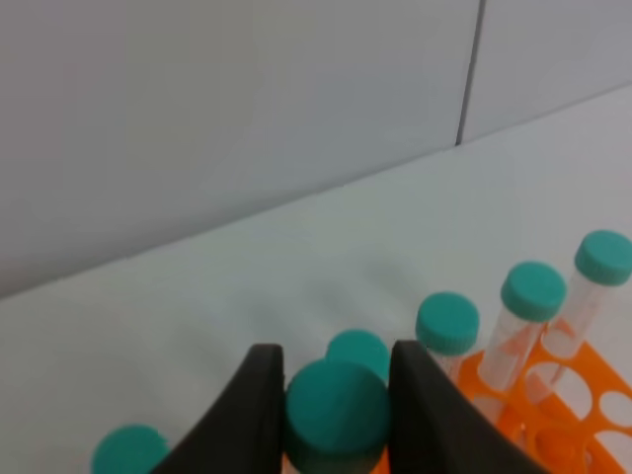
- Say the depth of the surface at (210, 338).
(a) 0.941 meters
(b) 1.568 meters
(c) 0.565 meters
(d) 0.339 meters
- (d) 0.339 meters
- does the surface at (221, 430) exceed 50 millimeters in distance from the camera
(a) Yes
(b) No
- (a) Yes
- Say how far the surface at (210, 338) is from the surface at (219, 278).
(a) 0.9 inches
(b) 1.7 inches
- (b) 1.7 inches
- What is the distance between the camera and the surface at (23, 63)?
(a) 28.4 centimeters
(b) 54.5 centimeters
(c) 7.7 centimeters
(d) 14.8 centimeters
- (a) 28.4 centimeters
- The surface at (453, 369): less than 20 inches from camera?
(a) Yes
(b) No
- (a) Yes
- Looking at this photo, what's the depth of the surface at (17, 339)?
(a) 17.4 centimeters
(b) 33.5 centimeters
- (b) 33.5 centimeters
